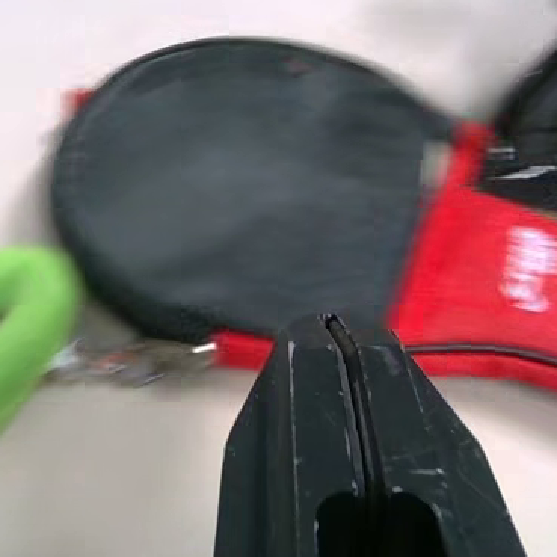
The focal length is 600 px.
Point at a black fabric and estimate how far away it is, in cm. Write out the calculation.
Location: (236, 189)
Edge pixels: (63, 133), (406, 252)
Span in the image = sqrt((406 - 63)^2 + (252 - 133)^2) = 363 px
Physical span: about 15.1 cm
Depth = focal length * physical span / span in the image = 600 * 15.1 / 363 = 25.0 cm
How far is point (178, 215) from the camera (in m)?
0.230
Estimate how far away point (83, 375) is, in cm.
19.6
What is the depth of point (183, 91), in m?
0.273
